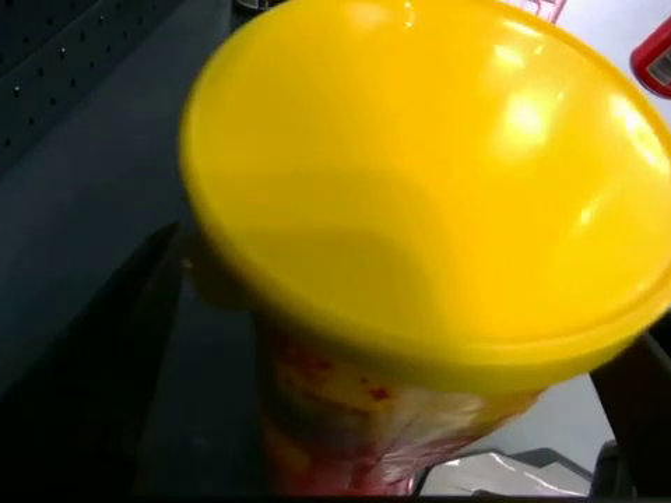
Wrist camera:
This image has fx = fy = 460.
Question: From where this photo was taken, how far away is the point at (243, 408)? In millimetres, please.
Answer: 252 mm

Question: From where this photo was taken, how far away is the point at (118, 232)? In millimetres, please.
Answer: 315 mm

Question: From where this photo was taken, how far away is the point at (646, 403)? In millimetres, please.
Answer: 84 mm

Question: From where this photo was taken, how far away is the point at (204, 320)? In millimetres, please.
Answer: 277 mm

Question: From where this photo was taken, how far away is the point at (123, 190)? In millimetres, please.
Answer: 338 mm

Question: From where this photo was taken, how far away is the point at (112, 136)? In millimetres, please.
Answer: 373 mm

